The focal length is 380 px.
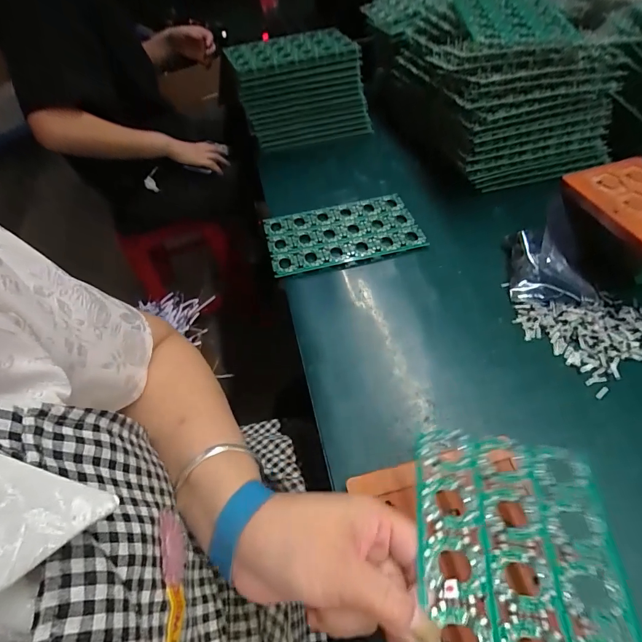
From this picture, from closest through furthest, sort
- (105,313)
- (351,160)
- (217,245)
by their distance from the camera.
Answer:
(105,313)
(351,160)
(217,245)

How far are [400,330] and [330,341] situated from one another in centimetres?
7.8

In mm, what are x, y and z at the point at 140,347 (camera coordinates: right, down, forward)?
(-148, 21, 308)

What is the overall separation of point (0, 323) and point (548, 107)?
2.058ft

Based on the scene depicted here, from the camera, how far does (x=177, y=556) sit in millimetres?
226

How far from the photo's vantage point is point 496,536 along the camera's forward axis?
237 mm

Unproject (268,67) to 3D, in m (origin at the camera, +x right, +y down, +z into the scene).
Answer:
(-0.084, -0.408, 0.597)

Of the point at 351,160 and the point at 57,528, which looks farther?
the point at 351,160

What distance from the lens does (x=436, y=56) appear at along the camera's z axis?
0.57 m

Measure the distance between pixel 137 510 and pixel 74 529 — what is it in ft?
0.20

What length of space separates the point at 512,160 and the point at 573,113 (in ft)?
0.31

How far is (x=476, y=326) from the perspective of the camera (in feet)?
1.35

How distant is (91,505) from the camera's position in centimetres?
16.1

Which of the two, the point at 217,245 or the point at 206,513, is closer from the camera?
the point at 206,513

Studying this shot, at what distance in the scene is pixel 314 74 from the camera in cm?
64.7

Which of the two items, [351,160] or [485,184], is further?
[351,160]

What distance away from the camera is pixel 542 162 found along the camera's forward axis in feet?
1.80

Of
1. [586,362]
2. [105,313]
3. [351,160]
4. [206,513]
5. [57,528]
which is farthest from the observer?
[351,160]

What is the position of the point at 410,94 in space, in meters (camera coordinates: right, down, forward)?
(0.163, -0.413, 0.680)

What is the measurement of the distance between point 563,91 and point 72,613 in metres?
0.68

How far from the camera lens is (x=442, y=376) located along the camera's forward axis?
1.244 feet

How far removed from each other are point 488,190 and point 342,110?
0.33m

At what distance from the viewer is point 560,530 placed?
24.2cm
